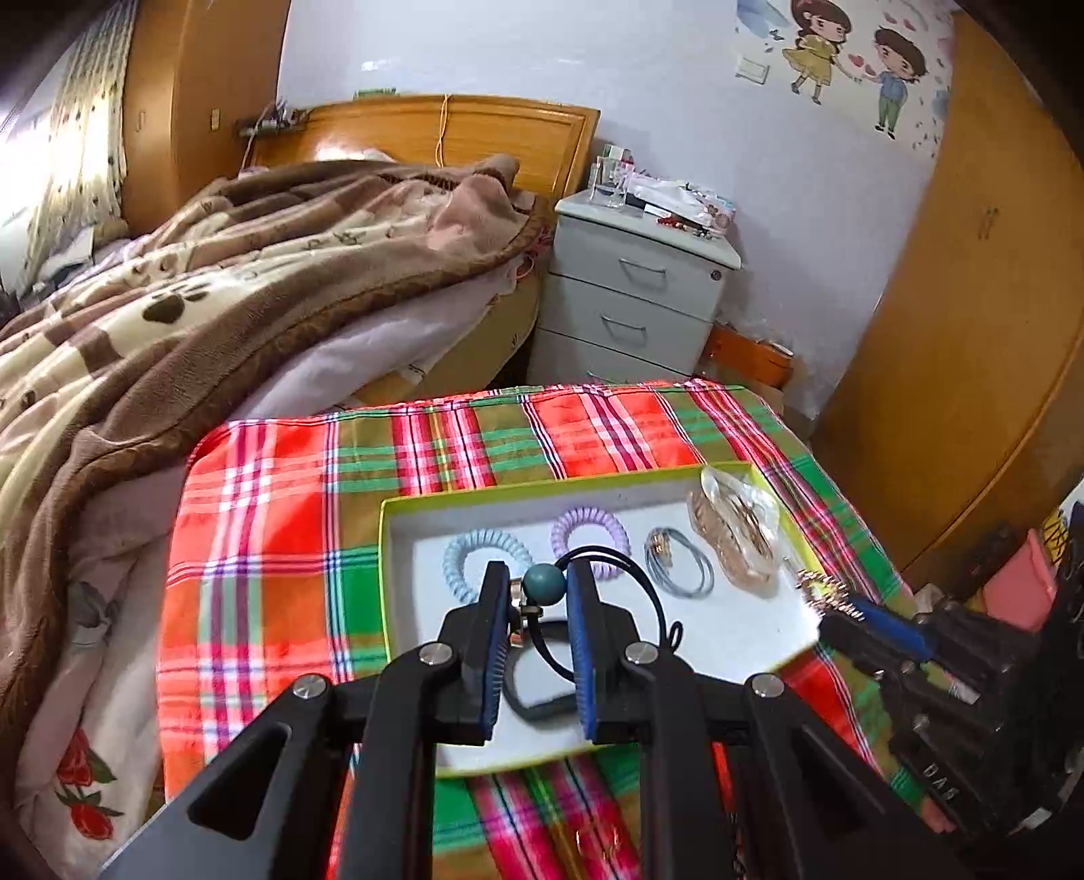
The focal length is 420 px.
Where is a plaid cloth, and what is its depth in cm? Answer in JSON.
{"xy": [272, 594], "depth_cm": 19.6}
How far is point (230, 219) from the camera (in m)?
0.708
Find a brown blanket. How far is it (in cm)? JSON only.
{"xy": [223, 319], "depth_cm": 33.9}
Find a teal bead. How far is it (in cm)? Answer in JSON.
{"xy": [543, 581], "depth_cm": 12.3}
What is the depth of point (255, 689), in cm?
15.7
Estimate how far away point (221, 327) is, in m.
0.336
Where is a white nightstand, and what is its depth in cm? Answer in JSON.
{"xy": [634, 288], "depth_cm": 81.4}
